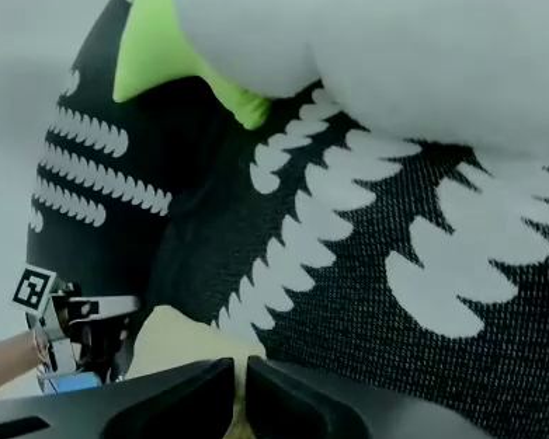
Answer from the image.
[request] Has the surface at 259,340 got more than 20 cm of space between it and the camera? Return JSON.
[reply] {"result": false}
